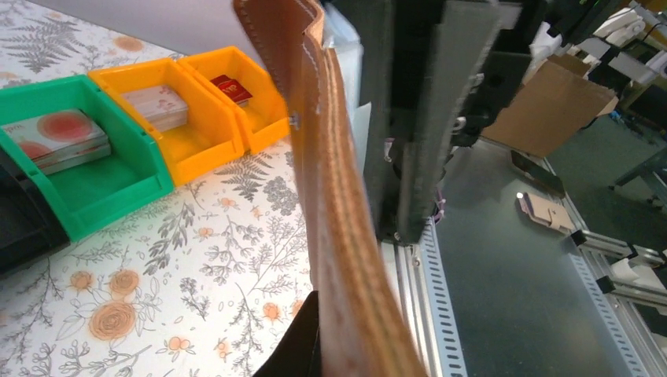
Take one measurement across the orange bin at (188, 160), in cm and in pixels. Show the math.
True size ~ 18.4 cm
Edge pixels: (138, 64), (219, 166)
Size in the image = sqrt((219 - 138)**2 + (166 - 64)**2) = 130 px
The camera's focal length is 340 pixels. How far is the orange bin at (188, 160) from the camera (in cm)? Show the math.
Depth = focal length * true size / size in the image = 340 * 18.4 / 130 = 48.1 cm
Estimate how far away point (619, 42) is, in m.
0.67
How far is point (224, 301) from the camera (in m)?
0.39
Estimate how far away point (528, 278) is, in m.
0.61
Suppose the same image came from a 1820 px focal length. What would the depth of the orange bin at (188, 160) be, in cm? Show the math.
Depth = focal length * true size / size in the image = 1820 * 18.4 / 130 = 257.6 cm
